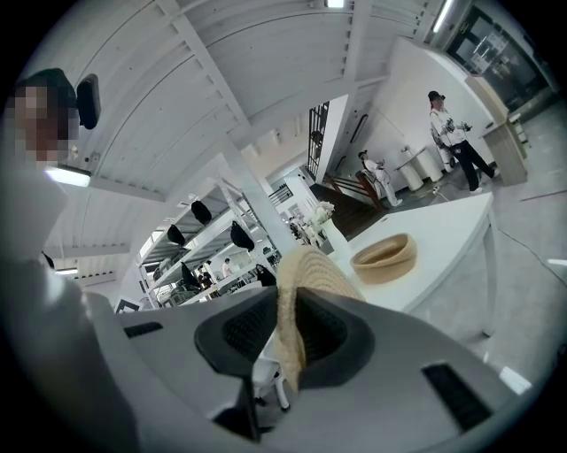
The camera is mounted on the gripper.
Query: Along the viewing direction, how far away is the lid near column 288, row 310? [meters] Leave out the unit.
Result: 0.099
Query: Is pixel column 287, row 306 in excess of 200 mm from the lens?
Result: no
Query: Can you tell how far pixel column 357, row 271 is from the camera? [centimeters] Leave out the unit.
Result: 40.1
